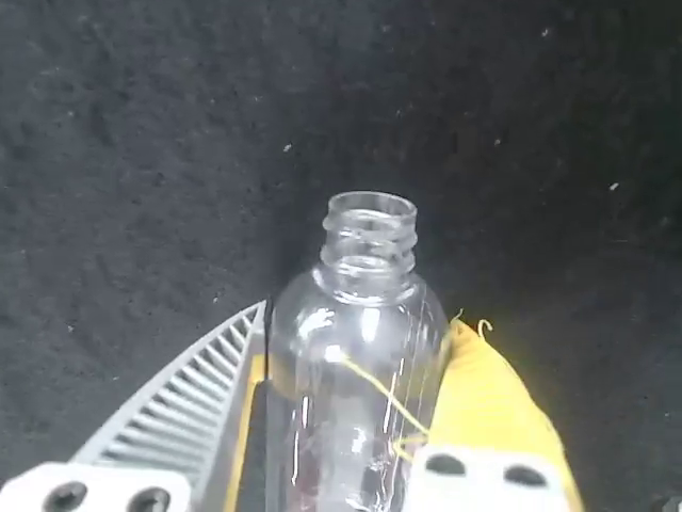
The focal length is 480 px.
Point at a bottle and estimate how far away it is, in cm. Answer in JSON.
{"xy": [358, 351], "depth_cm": 9.7}
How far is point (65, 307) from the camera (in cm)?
14.0
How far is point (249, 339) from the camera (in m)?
0.11
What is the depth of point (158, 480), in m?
0.07
